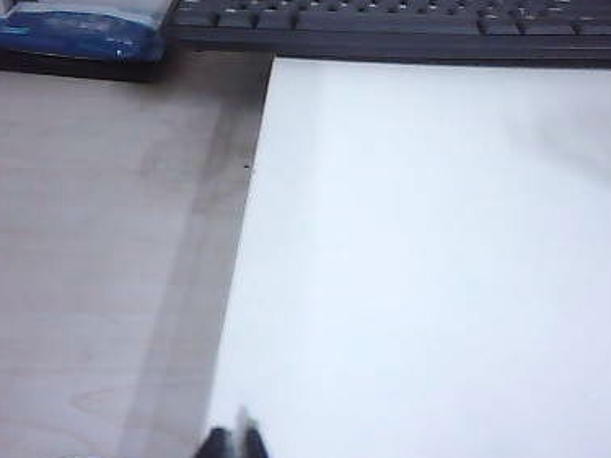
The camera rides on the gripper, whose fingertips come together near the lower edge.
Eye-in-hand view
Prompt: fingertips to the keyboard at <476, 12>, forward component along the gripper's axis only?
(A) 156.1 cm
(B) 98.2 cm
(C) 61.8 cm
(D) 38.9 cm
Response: (D)

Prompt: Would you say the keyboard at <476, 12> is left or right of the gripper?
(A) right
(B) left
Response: (A)

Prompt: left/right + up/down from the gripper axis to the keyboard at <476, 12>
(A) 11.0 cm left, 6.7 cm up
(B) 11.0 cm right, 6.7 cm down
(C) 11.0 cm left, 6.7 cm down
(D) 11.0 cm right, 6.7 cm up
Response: (B)

